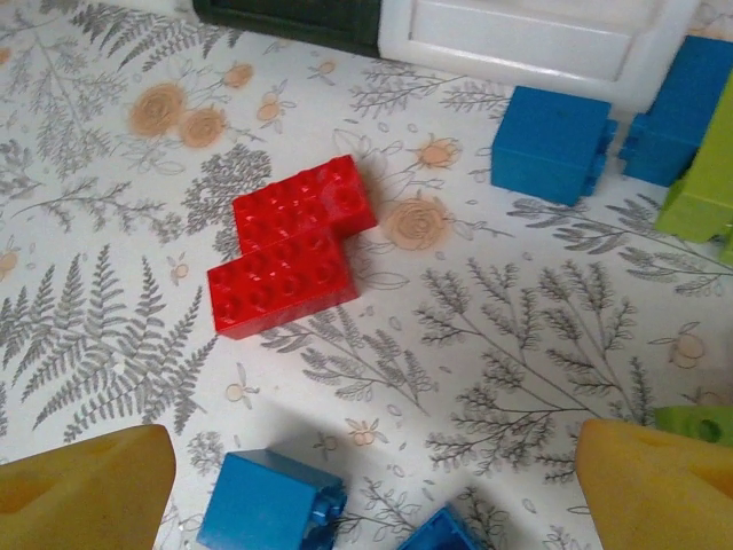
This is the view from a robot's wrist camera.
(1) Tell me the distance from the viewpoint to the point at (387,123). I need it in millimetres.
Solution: 234 millimetres.
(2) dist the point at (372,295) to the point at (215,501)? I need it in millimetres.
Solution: 103 millimetres.
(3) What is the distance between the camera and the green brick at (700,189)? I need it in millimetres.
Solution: 155 millimetres.
